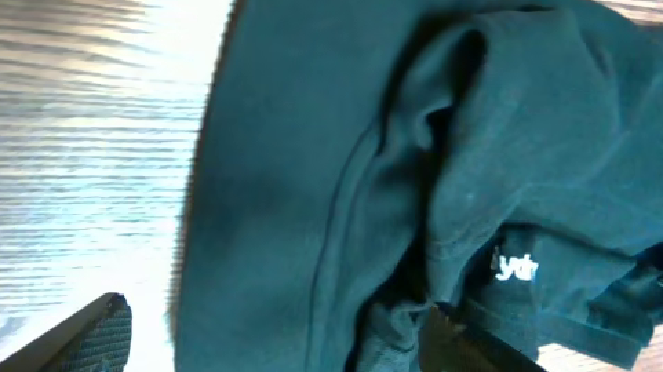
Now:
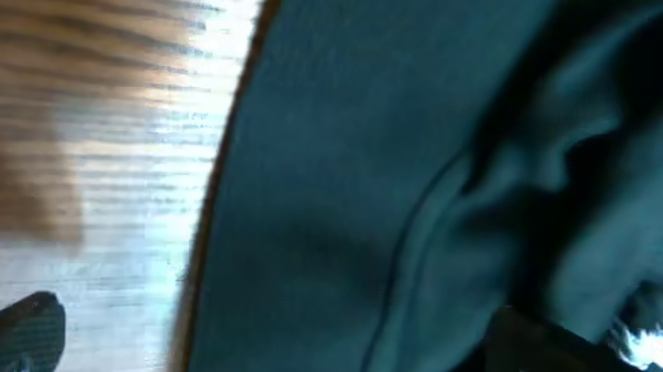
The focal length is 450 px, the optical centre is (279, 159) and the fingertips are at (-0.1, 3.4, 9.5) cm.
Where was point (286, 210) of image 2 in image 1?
[251, 167]
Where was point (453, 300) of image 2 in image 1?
[376, 234]
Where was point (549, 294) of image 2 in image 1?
[429, 223]
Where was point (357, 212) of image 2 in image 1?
[304, 169]
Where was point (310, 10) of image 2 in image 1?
[260, 28]
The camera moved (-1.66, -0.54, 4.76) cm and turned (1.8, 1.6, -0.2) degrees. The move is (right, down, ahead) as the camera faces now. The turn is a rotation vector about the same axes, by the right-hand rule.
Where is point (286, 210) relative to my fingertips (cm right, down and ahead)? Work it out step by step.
In image 1: (251, 167)
Lens distortion: small
Corrected for the turn = (251, 167) rotated by (-1.8, -1.6, 0.2) degrees = (238, 181)
Parallax in x = 238 − 286 = -48 px
Pixels from centre = 238 − 279 = -41 px
Depth = (focal length × move right − pixels from centre × move ahead) ÷ parallax = (450 × (-1.66) − (-41) × 4.76) ÷ (-48) = (-747 − (-195.16)) ÷ (-48) = -551.84 ÷ (-48) = 11.5 cm
Right of the camera = (x − centre x) × depth ÷ focal length = (286 − 279) × 11.5 ÷ 450 = 0.2 cm
Down from the camera = (y − centre y) × depth ÷ focal length = (210 − 159) × 11.5 ÷ 450 = 1.3 cm
From the fingertips = (right, down, depth) − fingertips = (0.2, 1.3, 11.5) − (-0.1, 3.4, 9.5) = (0.3, -2.1, 2.0) cm
Between the fingers? no
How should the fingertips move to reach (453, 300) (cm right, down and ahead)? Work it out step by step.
In image 1: (376, 234)
Lens distortion: small
Corrected for the turn = (376, 234) rotated by (-1.8, -1.6, 0.2) degrees = (363, 248)
Parallax in x = 363 − 453 = -90 px
Pixels from centre = 363 − 279 = 84 px
Depth = (focal length × move right − pixels from centre × move ahead) ÷ parallax = (450 × (-1.66) − 84 × 4.76) ÷ (-90) = (-747 − 399.84) ÷ (-90) = -1146.84 ÷ (-90) = 12.7 cm
Right of the camera = (x − centre x) × depth ÷ focal length = (453 − 279) × 12.7 ÷ 450 = 4.9 cm
Down from the camera = (y − centre y) × depth ÷ focal length = (300 − 159) × 12.7 ÷ 450 = 4.0 cm
From the fingertips = (right, down, depth) − fingertips = (4.9, 4.0, 12.7) − (-0.1, 3.4, 9.5) = (5.0, 0.6, 3.2) cm
Between the fingers? no
